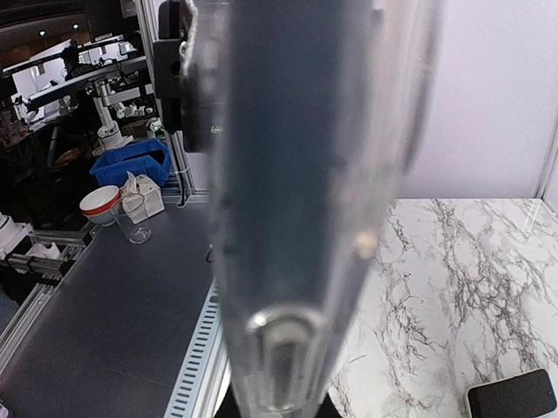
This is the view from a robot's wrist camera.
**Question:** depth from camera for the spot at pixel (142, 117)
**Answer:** 110.8 cm.

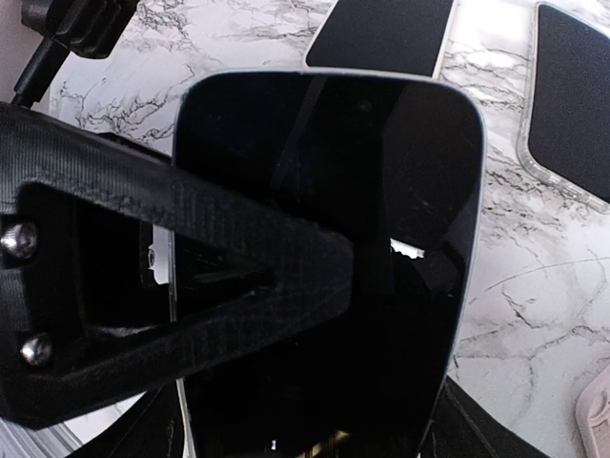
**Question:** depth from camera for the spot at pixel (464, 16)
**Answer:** 17.3 cm.

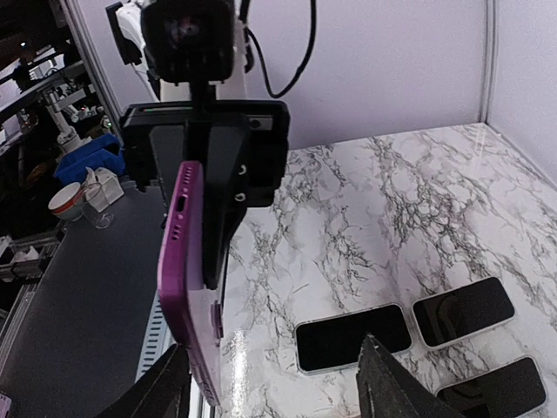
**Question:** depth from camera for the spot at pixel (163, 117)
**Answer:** 15.1 cm.

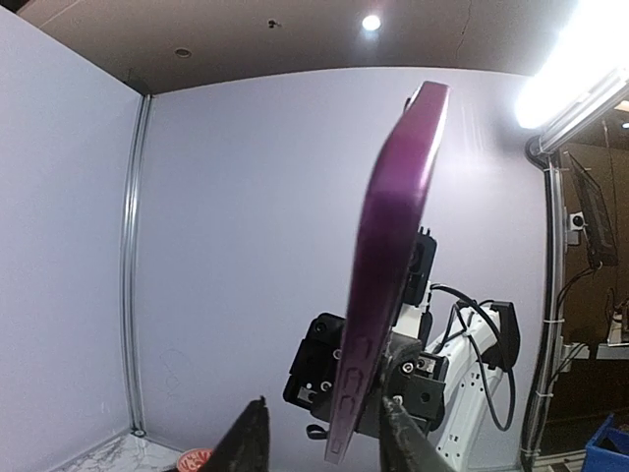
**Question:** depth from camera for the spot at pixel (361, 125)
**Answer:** 70.3 cm.

